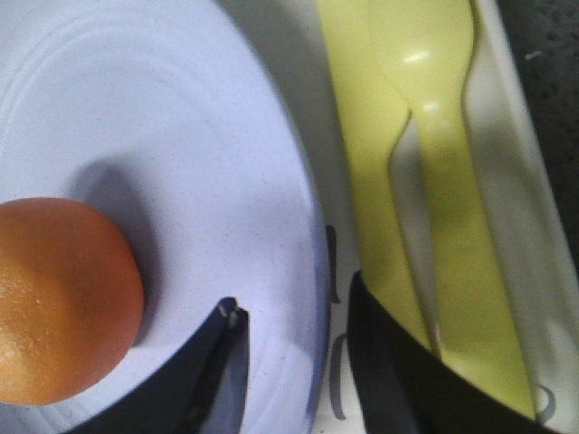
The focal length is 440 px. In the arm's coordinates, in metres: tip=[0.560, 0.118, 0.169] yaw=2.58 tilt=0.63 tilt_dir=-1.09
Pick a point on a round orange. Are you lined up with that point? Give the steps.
Round orange: at (71, 285)
Going straight down, the gripper lands at: (334, 308)
Offset right in the picture: about -0.071 m
Offset up in the picture: about 0.008 m
Picture right, in the arm's axes = (cos(yaw), sin(yaw)) = (cos(2.58), sin(2.58)) = (-0.846, 0.533)
Picture up, in the arm's axes = (-sin(yaw), cos(yaw)) = (-0.533, -0.846)
Move = offset right * picture right + offset up * picture up = -0.071 * (-0.846, 0.533) + 0.008 * (-0.533, -0.846) = (0.056, -0.045) m
New position = tip + move = (0.560, 0.118) + (0.056, -0.045) = (0.616, 0.073) m
Length of the move = sqrt(0.056^2 + (-0.045)^2) = 0.072 m
Lined up (within 0.02 m)? 0.072 >= 0.02, so no
